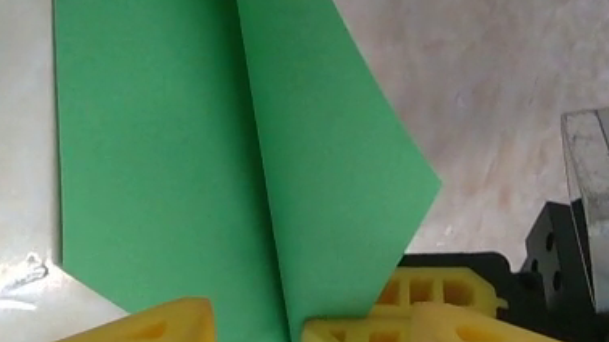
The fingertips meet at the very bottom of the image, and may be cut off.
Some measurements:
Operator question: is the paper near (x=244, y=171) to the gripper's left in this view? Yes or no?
Yes
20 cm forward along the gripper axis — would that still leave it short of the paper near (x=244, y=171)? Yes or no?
No
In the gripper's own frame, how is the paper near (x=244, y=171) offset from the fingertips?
Left: 2.1 cm, down: 3.5 cm, forward: 10.0 cm
